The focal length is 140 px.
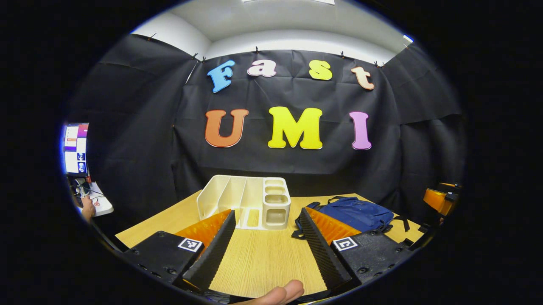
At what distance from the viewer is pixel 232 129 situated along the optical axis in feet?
2.708

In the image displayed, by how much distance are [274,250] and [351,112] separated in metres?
0.953

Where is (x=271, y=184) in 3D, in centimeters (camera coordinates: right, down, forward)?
(0.3, 15.4, 58.0)

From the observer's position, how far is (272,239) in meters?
0.370

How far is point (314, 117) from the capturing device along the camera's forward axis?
2.631 feet

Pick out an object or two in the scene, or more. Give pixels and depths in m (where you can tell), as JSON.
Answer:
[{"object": "blue schoolbag", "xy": [358, 213], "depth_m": 0.377}, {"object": "wooden counter", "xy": [263, 258]}, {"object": "white bookshelf", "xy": [246, 206], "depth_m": 0.605}]

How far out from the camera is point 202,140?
2.679 feet

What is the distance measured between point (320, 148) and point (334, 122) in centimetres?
21.9

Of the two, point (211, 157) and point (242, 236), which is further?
point (211, 157)

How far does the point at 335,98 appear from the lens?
77.9 centimetres

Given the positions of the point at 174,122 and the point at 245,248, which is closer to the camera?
the point at 245,248

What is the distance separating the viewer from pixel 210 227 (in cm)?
9.2

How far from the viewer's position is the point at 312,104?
80.3 cm

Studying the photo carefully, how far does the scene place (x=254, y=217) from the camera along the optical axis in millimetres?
522

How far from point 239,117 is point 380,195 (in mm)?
1120

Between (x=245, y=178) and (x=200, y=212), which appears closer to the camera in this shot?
(x=200, y=212)

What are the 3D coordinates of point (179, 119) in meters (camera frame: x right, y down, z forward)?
(-0.674, -0.291, 0.790)

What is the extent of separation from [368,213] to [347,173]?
0.417 m
